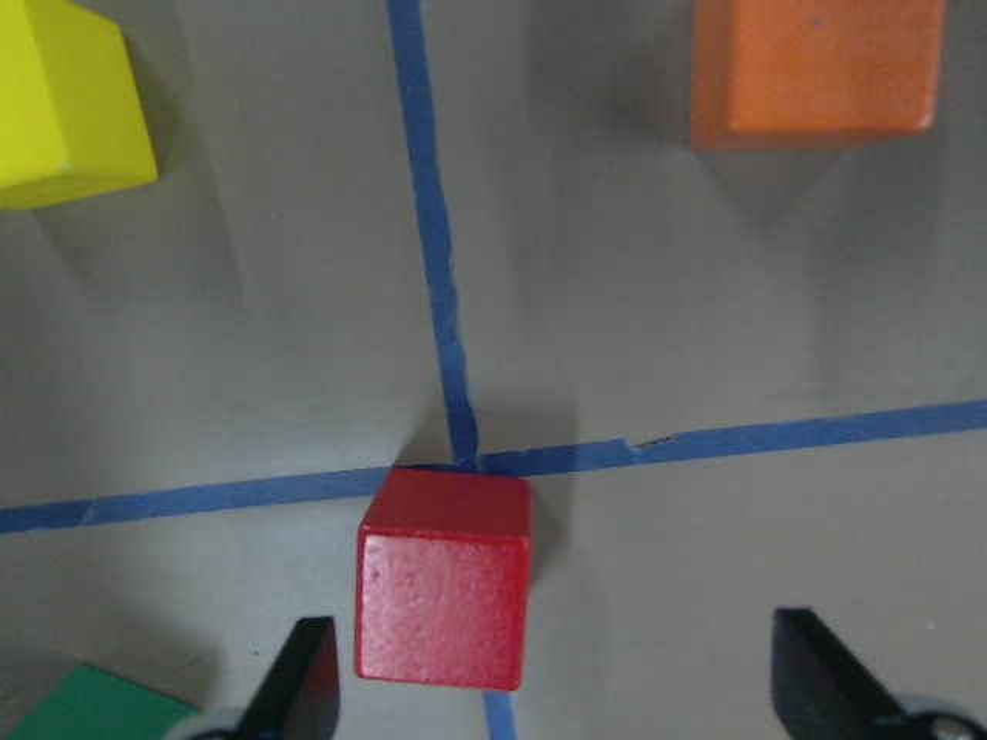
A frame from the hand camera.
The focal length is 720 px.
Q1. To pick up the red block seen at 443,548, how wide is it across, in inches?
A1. 1.9 inches

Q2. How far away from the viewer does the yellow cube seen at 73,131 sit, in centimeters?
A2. 18.8 centimeters

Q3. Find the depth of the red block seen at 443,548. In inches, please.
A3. 8.0 inches

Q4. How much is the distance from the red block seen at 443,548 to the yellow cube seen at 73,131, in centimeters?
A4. 14.9 centimeters

